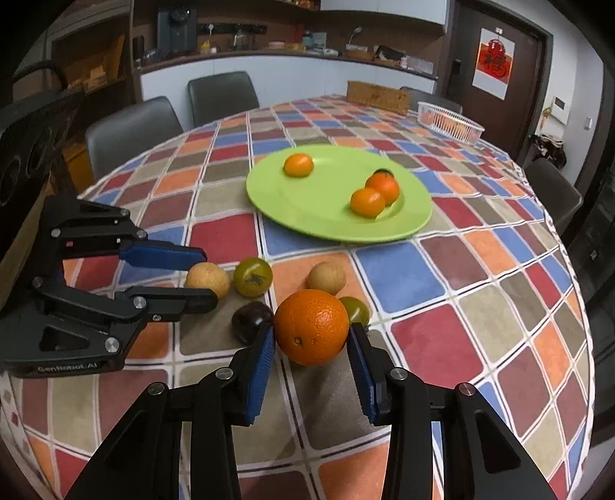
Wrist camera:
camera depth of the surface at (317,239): 21.8 cm
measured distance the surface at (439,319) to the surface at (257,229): 18.2 cm
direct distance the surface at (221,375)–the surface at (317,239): 16.1 cm
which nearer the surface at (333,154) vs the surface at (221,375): the surface at (221,375)
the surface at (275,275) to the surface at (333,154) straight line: 22.6 cm
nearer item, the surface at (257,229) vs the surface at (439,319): the surface at (439,319)
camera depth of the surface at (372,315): 16.9 cm
